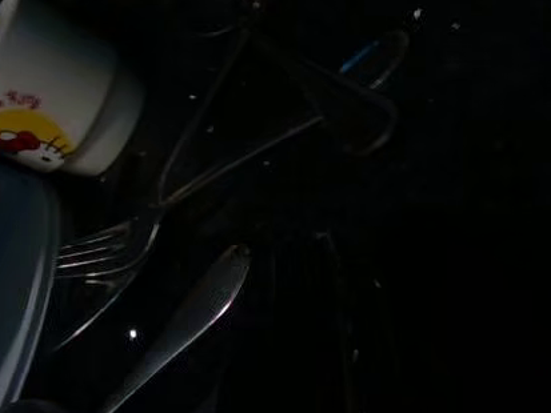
Operator: the camera and the spot at pixel (128, 97) more than 63 centimetres apart? Yes or no?
Robot: no
Operator: From the camera's point of view, is the spot at pixel (11, 37) more than 18 centimetres away? Yes or no?
Robot: yes
Operator: Please report the distance between the lens and the spot at pixel (59, 40).
Robot: 26 centimetres
